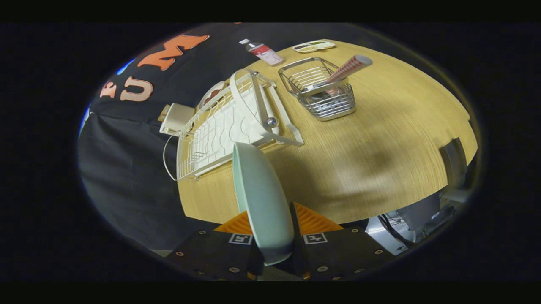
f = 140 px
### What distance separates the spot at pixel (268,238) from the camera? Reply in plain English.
It's 7.3cm away.

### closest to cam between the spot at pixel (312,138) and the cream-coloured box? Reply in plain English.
It's the spot at pixel (312,138).

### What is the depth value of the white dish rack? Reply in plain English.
Depth: 40.1cm.

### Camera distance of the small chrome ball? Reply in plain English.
About 17.2cm from the camera.

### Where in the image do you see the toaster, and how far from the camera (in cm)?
I can't spot any toaster.

